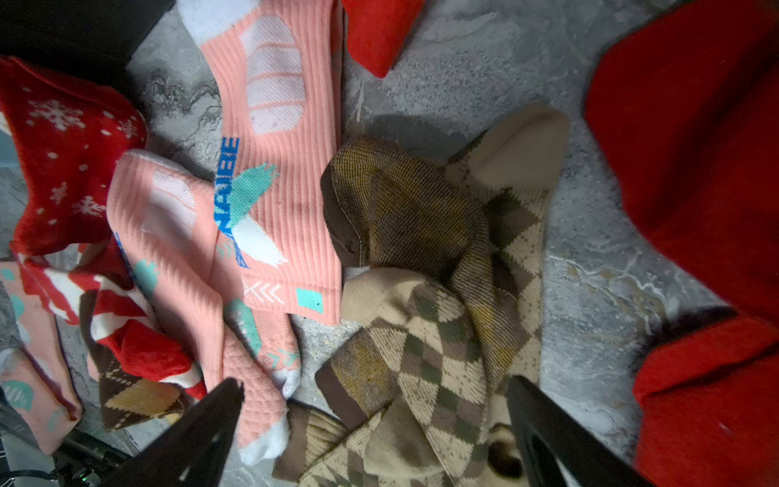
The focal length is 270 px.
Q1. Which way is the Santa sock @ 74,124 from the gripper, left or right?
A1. left

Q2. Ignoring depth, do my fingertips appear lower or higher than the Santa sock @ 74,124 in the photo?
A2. lower

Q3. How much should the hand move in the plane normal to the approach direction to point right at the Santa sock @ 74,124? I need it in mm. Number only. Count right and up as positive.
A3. -209, 71

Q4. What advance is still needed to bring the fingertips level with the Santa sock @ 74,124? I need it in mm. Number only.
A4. 134

